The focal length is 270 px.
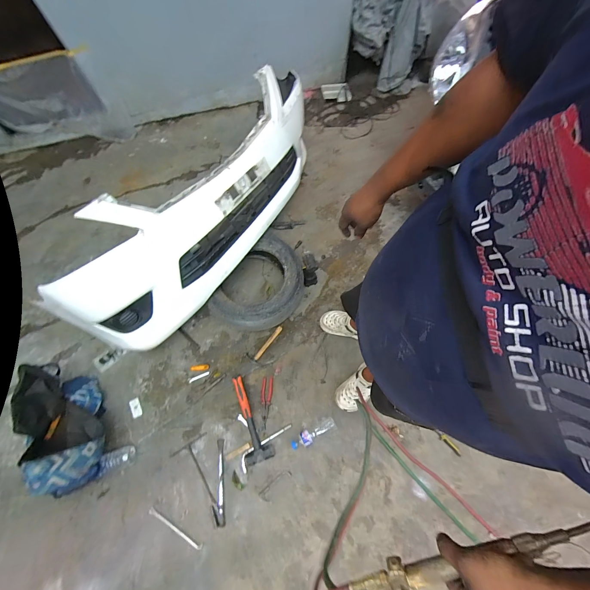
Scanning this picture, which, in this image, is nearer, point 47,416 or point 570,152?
point 570,152

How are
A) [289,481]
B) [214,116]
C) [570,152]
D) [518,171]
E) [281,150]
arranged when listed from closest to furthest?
[570,152] < [518,171] < [289,481] < [281,150] < [214,116]

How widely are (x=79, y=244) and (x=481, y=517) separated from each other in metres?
2.369

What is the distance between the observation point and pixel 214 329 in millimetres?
1449

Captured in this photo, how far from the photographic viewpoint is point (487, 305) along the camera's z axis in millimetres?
216

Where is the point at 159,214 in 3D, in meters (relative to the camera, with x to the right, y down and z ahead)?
(-0.542, -0.322, 1.083)

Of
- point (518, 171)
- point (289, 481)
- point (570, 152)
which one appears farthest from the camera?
point (289, 481)

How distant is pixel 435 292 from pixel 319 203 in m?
1.592

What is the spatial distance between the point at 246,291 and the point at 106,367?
30.56 inches

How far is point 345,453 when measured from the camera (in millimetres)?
1196

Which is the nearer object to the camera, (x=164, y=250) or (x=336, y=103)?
(x=164, y=250)

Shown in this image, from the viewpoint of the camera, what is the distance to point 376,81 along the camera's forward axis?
6.899 feet

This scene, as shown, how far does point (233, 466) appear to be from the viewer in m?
1.198

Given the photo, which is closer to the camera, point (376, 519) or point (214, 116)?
point (376, 519)

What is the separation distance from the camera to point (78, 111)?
1.827 meters

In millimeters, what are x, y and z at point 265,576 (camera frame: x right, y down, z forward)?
(-112, 1056, 1018)

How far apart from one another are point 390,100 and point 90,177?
2.241m

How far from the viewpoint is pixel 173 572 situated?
104.4 cm

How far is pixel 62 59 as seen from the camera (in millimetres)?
1572

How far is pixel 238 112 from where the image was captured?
2.014m

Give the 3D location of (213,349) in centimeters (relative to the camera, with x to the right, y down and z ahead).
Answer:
(-41.7, 28.0, 139.7)

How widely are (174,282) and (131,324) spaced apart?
0.262 metres

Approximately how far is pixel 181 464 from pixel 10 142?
238.6 centimetres
